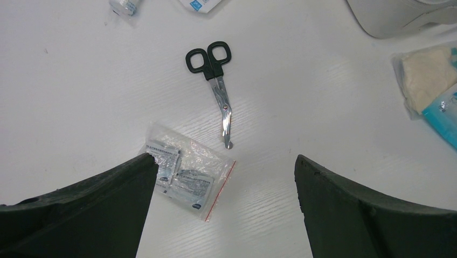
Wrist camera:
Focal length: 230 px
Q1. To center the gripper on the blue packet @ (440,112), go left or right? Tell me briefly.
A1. To center on the blue packet @ (440,112), the arm must translate right.

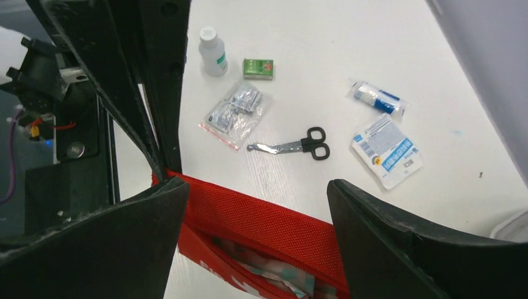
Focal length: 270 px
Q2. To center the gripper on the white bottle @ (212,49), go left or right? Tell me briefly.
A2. To center on the white bottle @ (212,49), the arm must translate left.

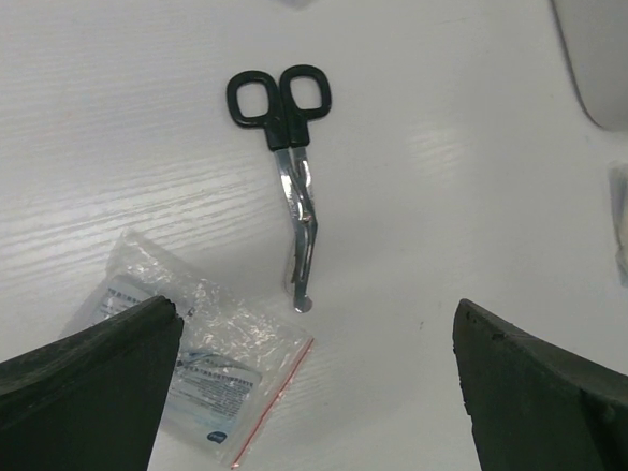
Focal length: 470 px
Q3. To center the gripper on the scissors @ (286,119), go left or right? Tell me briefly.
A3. To center on the scissors @ (286,119), the arm must translate left.

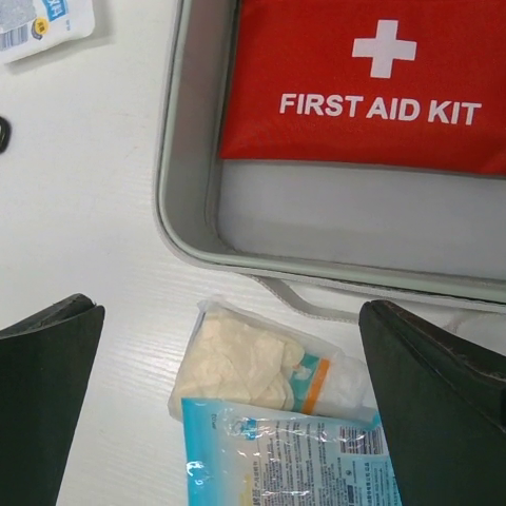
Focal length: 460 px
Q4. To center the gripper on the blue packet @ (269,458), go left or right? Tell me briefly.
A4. To center on the blue packet @ (269,458), the arm must translate right.

